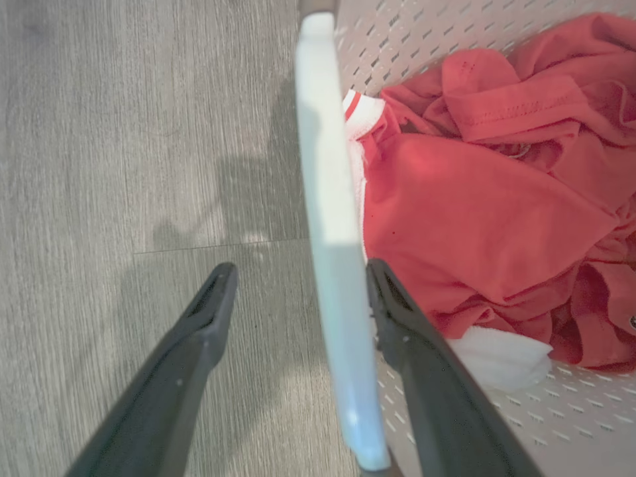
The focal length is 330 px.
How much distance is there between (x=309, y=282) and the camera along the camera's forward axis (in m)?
0.238

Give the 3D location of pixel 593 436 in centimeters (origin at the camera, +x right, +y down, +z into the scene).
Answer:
(13.6, 9.8, 15.7)

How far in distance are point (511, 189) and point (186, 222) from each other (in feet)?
0.680

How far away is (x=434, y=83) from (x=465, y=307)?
0.436 ft

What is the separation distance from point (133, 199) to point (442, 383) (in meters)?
0.222

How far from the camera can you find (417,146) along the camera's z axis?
186 millimetres

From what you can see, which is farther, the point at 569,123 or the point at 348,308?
the point at 569,123

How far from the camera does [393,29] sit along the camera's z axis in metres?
0.153

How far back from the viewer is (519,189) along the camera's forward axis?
0.189 m

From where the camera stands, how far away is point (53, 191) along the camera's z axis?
21.1cm

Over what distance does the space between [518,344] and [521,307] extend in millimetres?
23

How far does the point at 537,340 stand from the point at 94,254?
0.950 ft

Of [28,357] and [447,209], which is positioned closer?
[447,209]

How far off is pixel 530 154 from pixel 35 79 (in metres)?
0.327

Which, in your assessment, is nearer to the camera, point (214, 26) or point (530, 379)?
point (530, 379)

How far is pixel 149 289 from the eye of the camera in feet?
0.725

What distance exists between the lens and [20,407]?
21.2 cm

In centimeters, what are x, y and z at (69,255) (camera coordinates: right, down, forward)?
(-16.8, 1.2, 21.3)

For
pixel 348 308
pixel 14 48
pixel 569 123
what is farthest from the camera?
pixel 14 48

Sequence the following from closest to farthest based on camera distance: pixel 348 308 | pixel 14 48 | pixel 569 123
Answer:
pixel 348 308
pixel 569 123
pixel 14 48

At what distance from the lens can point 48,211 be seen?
210 mm

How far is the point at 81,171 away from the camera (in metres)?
0.213

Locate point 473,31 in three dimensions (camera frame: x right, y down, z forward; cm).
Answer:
(8.7, -11.6, 17.6)
